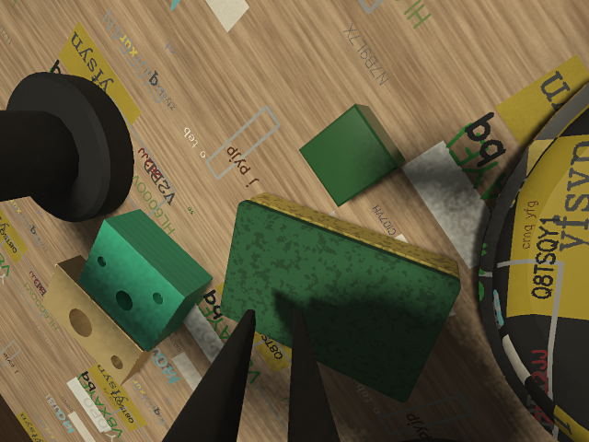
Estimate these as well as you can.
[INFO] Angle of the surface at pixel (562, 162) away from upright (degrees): 64
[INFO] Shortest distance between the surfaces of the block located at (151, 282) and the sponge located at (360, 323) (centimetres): 2
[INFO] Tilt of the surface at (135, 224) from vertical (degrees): 0
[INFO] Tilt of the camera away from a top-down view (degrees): 27
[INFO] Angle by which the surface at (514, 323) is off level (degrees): 34
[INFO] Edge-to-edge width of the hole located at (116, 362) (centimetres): 1
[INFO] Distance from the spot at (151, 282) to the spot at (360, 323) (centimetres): 12
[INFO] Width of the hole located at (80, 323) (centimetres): 2
